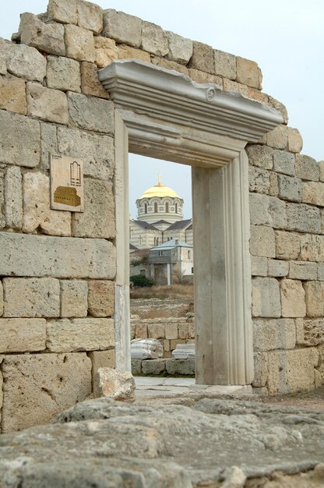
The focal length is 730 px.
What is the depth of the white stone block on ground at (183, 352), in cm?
1102.3
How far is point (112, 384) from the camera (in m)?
6.156
